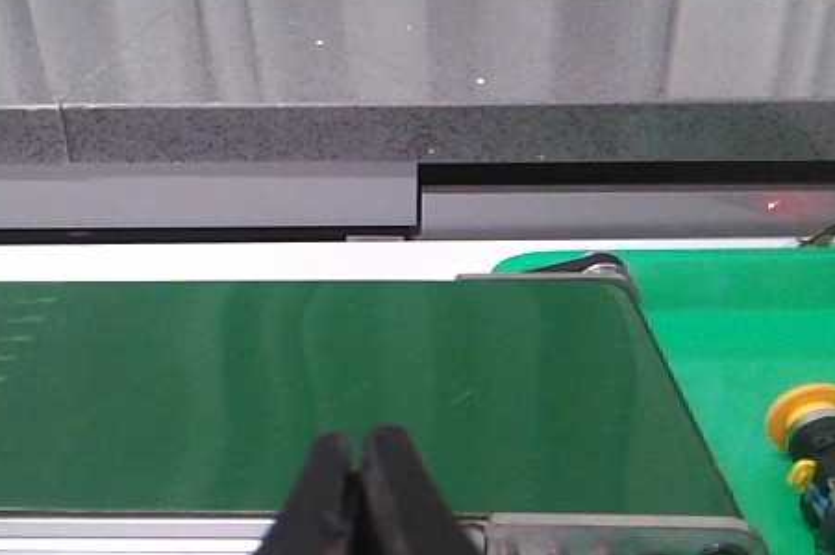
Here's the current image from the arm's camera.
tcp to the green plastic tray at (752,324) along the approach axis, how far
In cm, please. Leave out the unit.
35.3
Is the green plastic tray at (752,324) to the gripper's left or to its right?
right
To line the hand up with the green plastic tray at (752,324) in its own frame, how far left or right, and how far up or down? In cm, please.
right: 20.8; down: 13.9
